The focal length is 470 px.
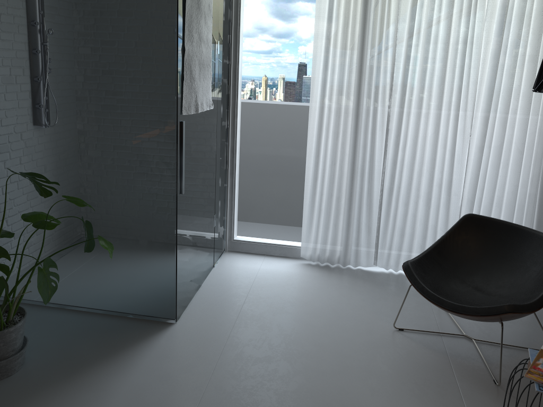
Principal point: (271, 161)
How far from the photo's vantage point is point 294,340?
2.82m

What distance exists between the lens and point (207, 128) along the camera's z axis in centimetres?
330

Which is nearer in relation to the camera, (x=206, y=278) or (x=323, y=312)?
(x=323, y=312)

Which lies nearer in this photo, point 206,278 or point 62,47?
point 62,47

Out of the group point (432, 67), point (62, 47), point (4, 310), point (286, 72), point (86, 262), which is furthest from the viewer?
point (286, 72)

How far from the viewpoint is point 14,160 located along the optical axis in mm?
2913

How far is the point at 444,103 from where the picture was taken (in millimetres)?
3542

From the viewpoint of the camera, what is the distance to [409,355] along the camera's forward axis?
272 cm

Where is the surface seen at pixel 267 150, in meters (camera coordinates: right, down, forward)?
(-0.03, -0.09, 3.93)

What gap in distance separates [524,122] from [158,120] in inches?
102

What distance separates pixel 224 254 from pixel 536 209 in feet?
8.22

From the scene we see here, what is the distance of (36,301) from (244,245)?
64.9 inches

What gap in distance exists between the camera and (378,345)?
281 centimetres

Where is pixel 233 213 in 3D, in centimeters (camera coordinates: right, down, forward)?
(-33, 44, 404)

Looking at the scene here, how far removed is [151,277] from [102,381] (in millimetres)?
673

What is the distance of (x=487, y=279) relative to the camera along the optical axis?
2.97 metres

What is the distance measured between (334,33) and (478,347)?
234 cm

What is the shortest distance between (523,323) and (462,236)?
699mm

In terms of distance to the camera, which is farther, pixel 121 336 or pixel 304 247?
pixel 304 247

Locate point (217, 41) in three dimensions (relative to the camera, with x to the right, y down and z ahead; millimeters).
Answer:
(-390, -864, 3365)

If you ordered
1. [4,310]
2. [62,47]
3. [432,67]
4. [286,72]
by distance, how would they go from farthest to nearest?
[286,72], [432,67], [62,47], [4,310]

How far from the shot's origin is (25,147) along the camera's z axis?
2882 mm

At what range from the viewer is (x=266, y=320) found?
3.03m
